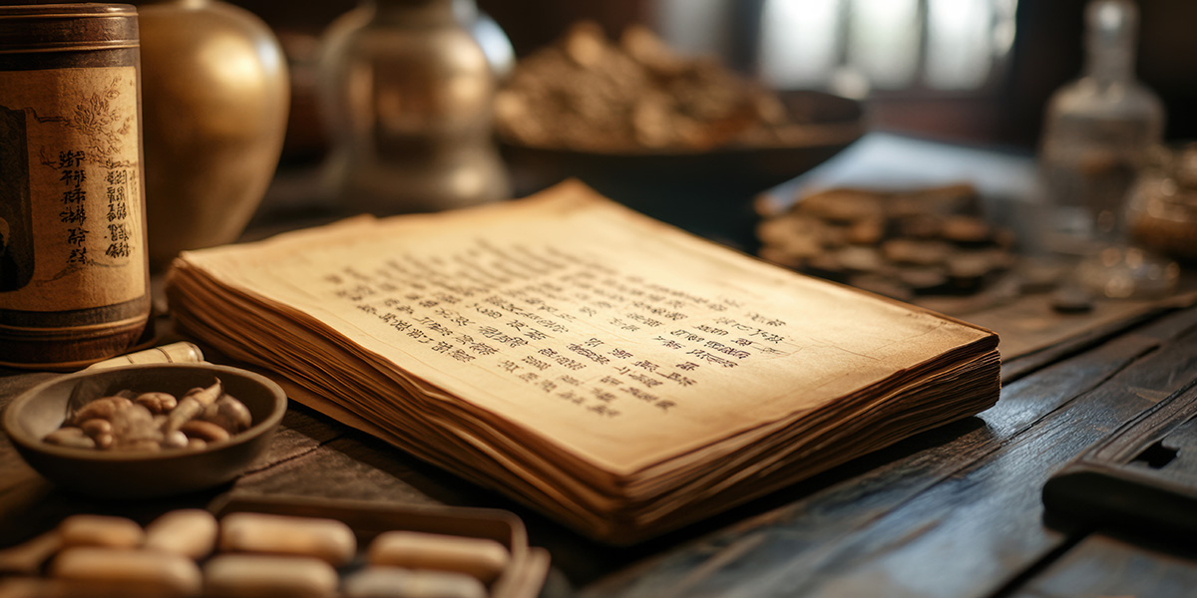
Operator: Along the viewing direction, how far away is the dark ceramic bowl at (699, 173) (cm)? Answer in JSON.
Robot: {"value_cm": 66.2}
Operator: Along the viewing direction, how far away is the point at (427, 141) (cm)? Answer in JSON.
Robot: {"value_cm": 69.9}
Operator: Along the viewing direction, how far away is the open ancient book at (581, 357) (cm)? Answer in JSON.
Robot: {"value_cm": 42.6}
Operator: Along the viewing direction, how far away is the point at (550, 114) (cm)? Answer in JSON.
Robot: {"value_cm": 76.7}
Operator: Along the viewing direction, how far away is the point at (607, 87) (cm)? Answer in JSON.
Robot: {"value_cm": 78.9}
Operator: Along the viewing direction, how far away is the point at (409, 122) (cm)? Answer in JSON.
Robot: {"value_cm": 69.2}
